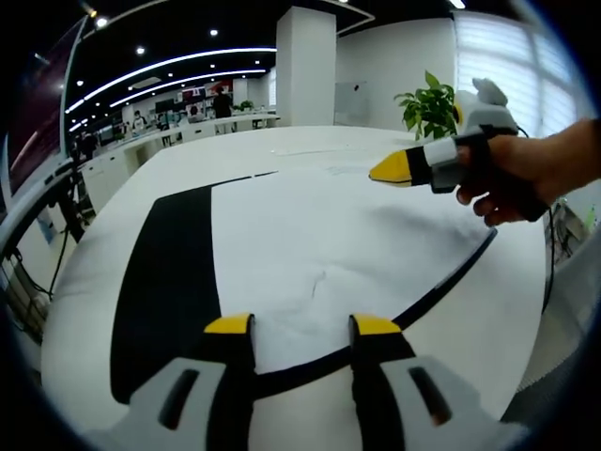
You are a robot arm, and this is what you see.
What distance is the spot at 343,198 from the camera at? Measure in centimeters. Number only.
25.0
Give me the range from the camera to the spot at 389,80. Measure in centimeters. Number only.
222.2
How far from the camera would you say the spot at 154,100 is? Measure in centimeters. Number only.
431.3
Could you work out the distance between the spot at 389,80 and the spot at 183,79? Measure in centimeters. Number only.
627.9
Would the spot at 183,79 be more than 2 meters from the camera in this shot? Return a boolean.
True
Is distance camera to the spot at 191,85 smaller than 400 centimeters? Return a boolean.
False
